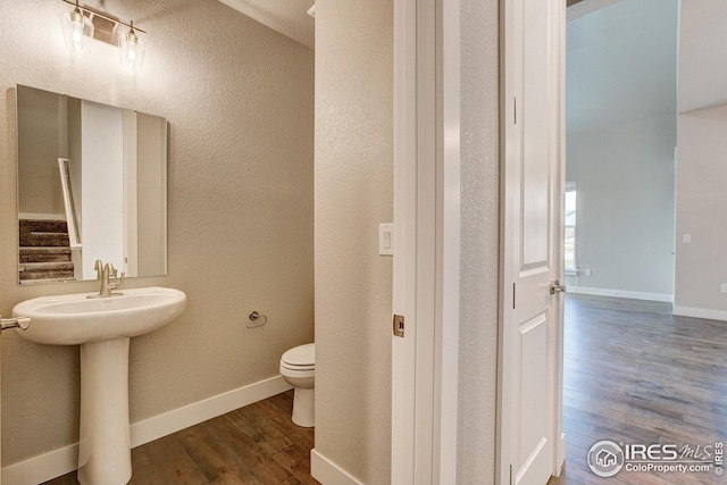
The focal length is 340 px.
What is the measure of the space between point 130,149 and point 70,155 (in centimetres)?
26

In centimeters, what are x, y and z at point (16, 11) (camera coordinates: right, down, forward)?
(-159, -106, 154)

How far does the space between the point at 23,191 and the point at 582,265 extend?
25.7 feet

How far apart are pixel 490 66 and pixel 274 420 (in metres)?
2.21

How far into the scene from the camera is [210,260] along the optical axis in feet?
7.22

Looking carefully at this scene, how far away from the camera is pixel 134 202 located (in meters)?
1.91

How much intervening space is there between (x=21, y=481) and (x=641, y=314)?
21.2ft

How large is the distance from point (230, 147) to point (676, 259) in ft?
19.3

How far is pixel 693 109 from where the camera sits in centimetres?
441

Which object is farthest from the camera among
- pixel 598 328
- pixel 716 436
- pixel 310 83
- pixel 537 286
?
pixel 598 328

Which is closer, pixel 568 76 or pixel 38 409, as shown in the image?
pixel 38 409

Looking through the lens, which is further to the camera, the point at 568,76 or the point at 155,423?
the point at 568,76

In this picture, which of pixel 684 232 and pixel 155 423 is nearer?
pixel 155 423

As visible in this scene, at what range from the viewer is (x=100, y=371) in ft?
5.06

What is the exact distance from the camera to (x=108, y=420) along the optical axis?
155 cm

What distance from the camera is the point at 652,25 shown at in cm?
331

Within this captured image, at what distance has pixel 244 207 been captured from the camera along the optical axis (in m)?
2.36

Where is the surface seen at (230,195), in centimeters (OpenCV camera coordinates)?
(-91, -32, 228)

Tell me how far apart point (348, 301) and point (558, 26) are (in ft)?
5.33

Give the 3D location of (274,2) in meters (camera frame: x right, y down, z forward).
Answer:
(-0.59, -1.58, 2.22)

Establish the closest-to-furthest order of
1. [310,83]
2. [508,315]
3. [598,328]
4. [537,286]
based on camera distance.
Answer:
[508,315] → [537,286] → [310,83] → [598,328]

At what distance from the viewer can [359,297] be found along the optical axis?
4.55 ft

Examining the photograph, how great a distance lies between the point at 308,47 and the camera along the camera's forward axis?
2693 millimetres
